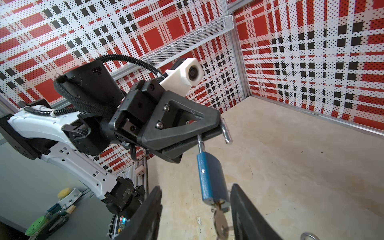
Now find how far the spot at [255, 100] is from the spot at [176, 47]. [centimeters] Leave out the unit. 50.4
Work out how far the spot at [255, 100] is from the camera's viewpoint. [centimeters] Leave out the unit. 77.0
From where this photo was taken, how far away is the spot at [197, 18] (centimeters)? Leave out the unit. 65.9
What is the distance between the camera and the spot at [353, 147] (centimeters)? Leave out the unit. 38.4
